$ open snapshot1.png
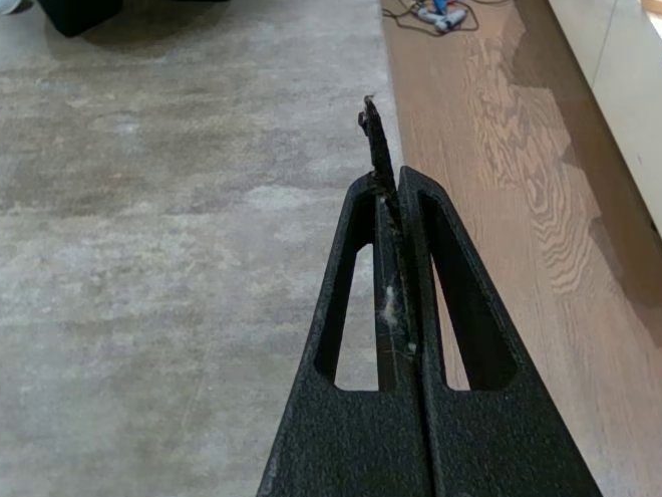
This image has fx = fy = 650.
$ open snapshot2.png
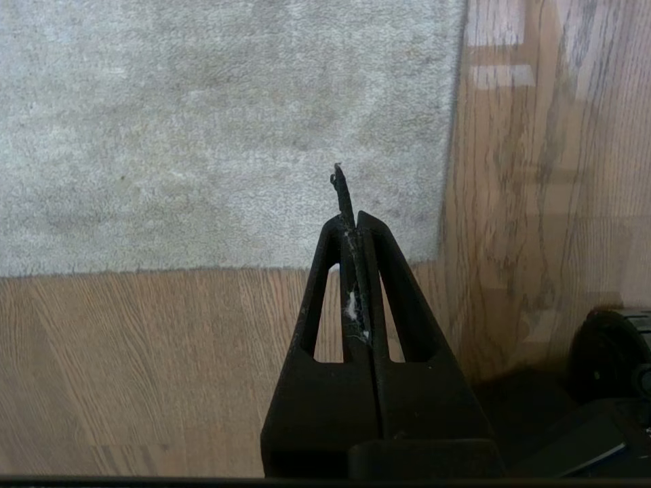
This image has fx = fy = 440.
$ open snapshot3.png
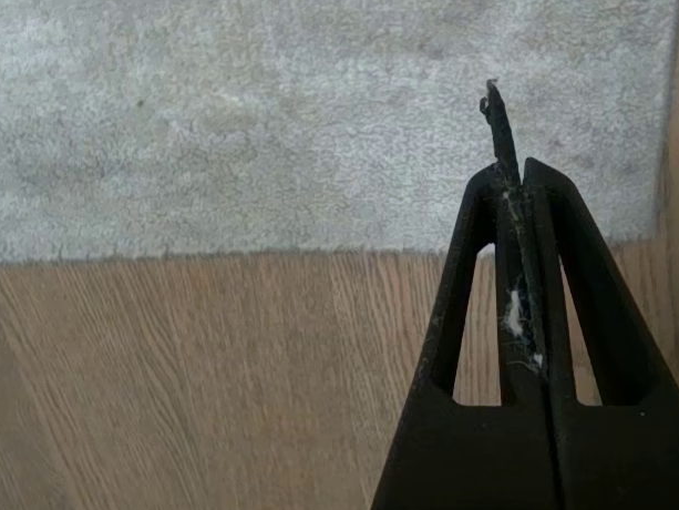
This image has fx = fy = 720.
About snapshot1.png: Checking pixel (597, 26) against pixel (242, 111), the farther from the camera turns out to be pixel (242, 111).
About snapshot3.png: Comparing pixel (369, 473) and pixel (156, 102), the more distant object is pixel (369, 473).
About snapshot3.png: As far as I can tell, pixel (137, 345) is 0.58 m from the camera.
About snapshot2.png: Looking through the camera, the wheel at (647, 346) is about 0.43 m away.
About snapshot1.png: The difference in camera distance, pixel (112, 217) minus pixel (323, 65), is -0.30 m.
